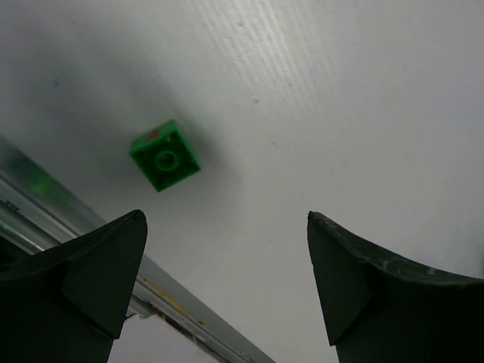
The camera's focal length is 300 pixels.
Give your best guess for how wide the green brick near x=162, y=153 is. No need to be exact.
Roughly 3 cm.
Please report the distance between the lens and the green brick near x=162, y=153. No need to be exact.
Roughly 18 cm.
